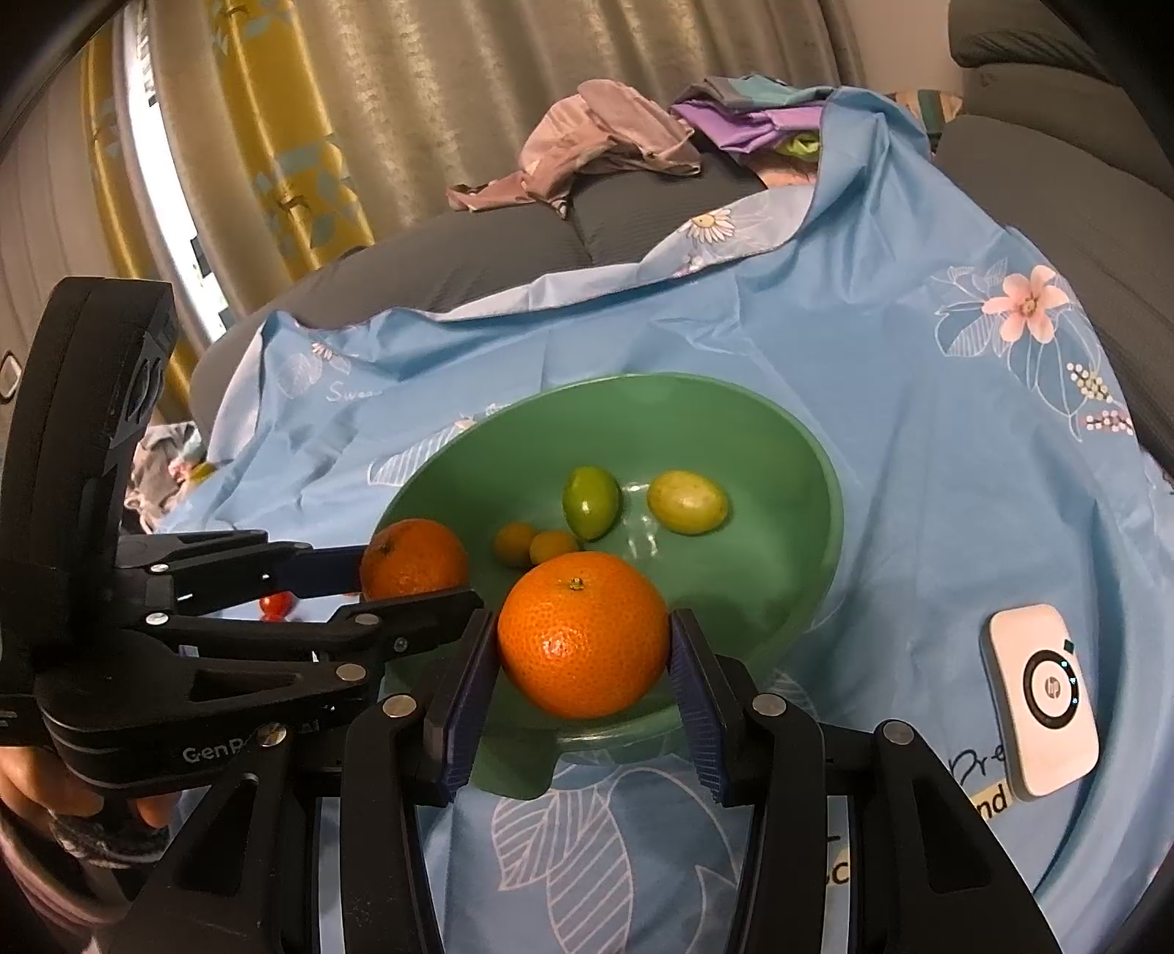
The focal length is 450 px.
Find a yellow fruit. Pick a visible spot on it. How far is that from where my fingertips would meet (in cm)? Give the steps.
Where the fingertips would meet: pixel (588, 628), depth: about 12.9 cm
Yellow fruit: pixel (690, 505), depth: about 23.6 cm
Forward = object depth - fingertip depth = 23.6 - 12.9 = 10.7 cm
Right of the fingertips: about 5.5 cm
Down from the fingertips: about -3.6 cm
Total distance = sqrt(forward^2 + right^2 + down^2) = sqrt(10.7^2 + 5.5^2 + (-3.6)^2) = 12.6 cm
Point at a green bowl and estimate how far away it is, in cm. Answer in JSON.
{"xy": [756, 577], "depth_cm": 21.4}
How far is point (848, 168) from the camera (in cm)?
35.9
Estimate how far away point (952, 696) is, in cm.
13.9
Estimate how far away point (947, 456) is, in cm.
24.1
